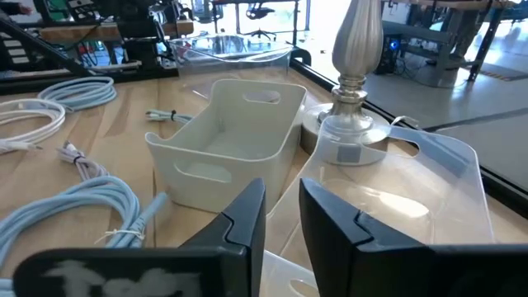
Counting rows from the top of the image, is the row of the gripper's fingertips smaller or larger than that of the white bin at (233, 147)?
larger
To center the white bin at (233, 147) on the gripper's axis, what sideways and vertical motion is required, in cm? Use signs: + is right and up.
(-5.4, -8.2)
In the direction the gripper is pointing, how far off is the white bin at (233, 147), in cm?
27.0
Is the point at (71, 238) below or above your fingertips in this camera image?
below
